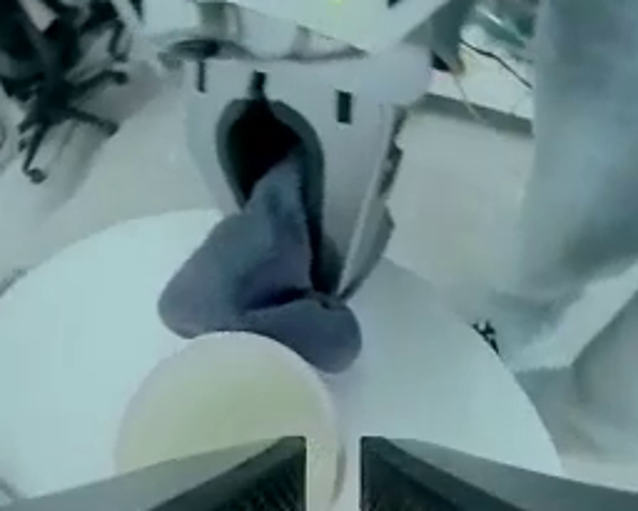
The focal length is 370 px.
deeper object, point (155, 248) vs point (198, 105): point (155, 248)
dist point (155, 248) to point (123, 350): 7.7cm
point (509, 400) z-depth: 18.1cm
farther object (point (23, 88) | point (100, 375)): point (23, 88)
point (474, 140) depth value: 117.0cm
